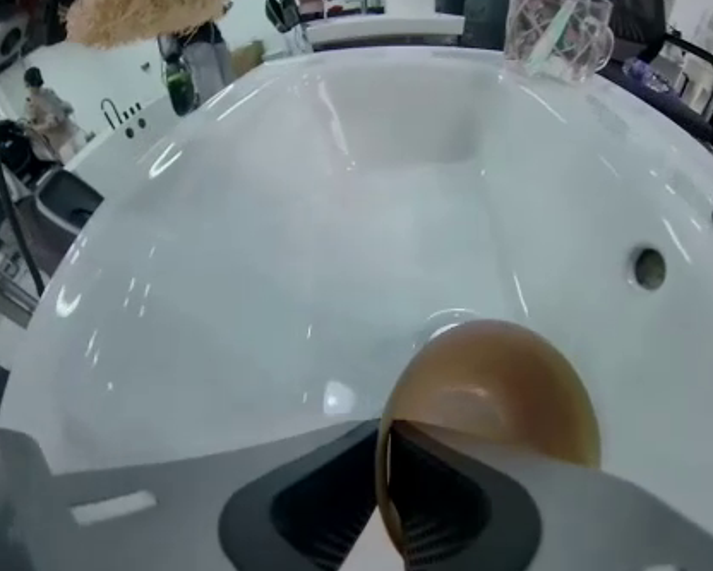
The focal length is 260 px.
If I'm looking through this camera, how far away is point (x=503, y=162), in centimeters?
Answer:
About 21 centimeters
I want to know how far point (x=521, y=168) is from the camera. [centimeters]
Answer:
About 18 centimeters
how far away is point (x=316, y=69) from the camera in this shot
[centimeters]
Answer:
About 26 centimeters
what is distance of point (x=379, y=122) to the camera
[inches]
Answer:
About 10 inches
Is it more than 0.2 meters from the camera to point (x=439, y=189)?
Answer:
Yes
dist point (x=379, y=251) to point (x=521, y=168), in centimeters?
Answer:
About 15 centimeters
